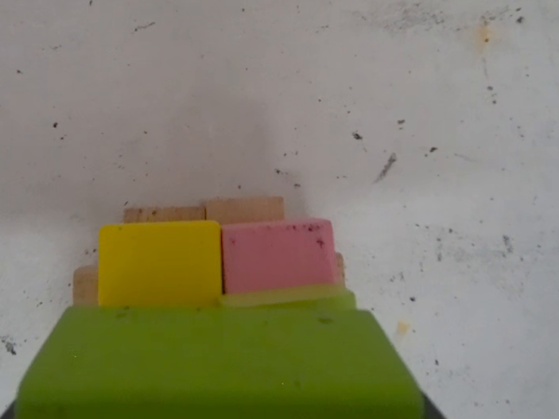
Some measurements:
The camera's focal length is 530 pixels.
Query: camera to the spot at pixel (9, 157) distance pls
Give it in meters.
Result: 0.163m
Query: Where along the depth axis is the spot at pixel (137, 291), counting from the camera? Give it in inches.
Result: 5.0in
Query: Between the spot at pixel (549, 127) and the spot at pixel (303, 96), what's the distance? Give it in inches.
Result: 3.6in
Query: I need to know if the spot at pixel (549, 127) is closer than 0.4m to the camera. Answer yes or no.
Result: yes
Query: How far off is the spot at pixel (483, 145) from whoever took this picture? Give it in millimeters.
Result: 199mm
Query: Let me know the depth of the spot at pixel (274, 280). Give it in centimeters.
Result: 13.5cm
